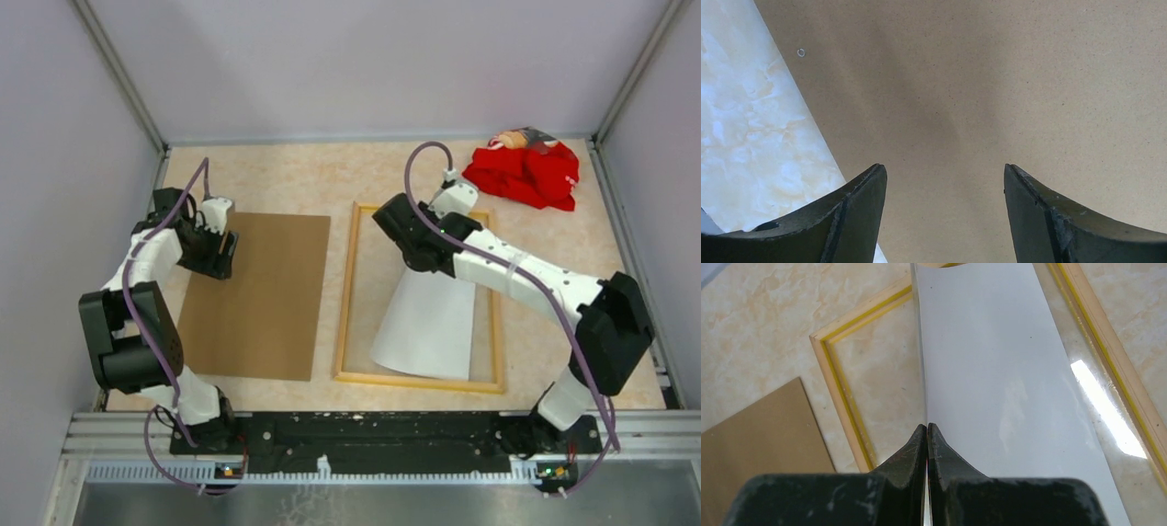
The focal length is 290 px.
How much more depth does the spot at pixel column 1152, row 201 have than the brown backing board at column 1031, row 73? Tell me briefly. by 3.3 cm
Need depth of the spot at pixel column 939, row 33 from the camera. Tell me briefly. Its depth is about 17.1 cm.
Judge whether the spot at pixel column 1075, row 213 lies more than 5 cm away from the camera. Yes.
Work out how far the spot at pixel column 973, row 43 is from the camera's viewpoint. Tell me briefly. The spot at pixel column 973, row 43 sits about 17.3 cm away.
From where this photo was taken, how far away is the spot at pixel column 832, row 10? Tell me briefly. Roughly 16.9 cm from the viewpoint.
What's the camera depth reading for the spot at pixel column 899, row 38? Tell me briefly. Roughly 17.3 cm.
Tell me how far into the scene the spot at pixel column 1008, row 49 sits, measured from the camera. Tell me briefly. Approximately 17.3 cm.
